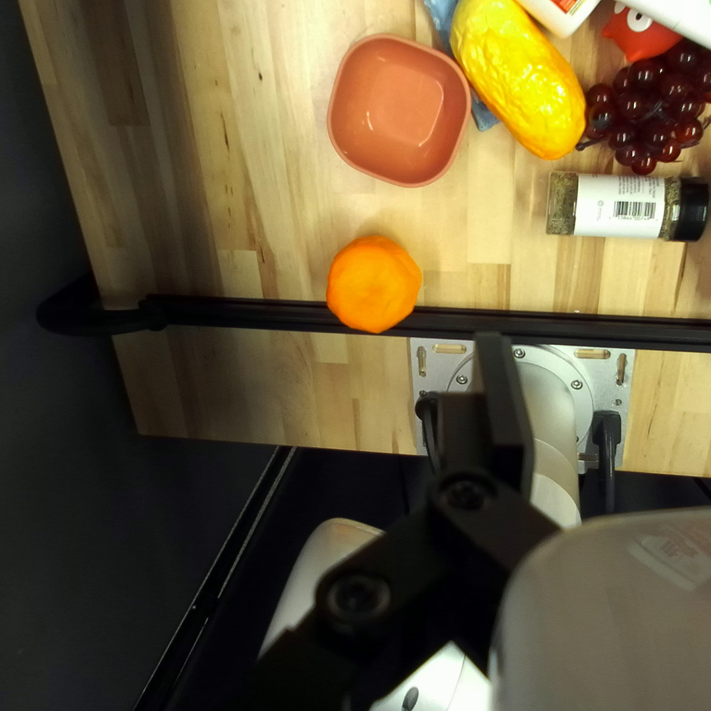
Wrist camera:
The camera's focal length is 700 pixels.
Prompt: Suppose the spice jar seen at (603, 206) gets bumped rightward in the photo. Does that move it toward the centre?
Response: no

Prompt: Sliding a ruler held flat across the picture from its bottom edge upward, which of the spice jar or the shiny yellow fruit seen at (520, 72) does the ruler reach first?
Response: the spice jar

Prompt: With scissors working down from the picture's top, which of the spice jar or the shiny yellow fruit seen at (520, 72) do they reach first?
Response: the shiny yellow fruit

